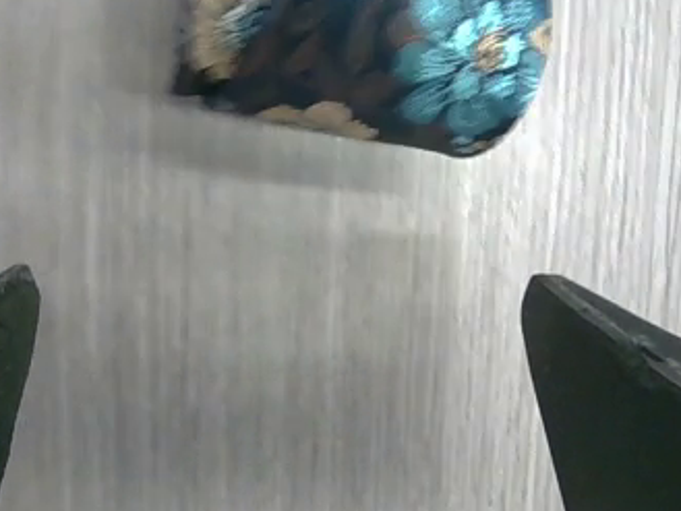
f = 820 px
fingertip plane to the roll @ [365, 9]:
27 millimeters
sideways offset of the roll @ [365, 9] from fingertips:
13 millimeters to the right
